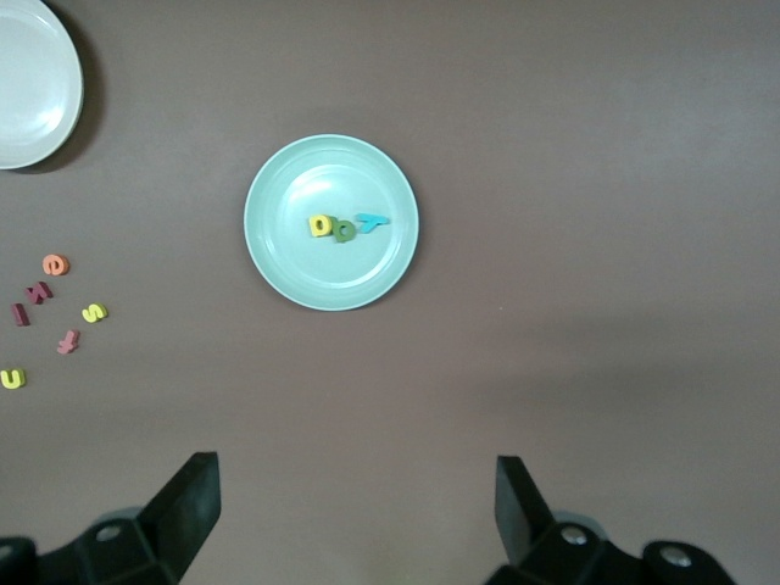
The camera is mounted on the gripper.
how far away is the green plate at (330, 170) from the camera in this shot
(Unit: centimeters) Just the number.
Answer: 54.8
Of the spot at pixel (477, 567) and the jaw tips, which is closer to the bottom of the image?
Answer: the spot at pixel (477, 567)
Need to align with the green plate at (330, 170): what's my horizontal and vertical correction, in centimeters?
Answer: left: 5.8 / up: 15.9
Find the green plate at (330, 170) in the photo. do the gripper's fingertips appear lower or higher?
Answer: lower
